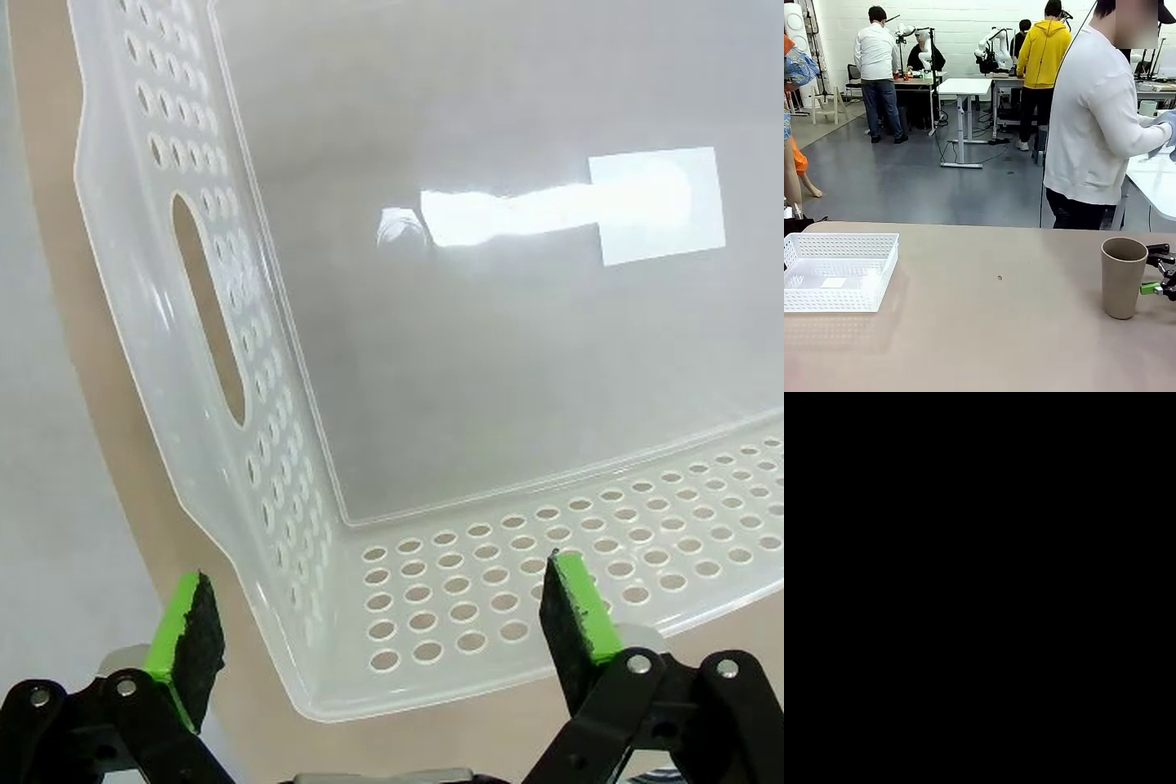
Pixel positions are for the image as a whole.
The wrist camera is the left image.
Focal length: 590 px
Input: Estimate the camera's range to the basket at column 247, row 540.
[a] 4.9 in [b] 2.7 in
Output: [a] 4.9 in
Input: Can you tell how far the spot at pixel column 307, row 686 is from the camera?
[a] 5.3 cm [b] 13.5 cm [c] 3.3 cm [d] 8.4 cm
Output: [b] 13.5 cm
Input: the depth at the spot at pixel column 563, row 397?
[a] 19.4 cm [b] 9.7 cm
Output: [a] 19.4 cm
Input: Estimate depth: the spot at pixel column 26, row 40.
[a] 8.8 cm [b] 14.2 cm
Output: [b] 14.2 cm
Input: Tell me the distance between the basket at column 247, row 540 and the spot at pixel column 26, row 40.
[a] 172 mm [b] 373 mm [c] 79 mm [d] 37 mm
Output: [a] 172 mm
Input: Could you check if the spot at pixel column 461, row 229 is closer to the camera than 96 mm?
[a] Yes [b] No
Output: [b] No
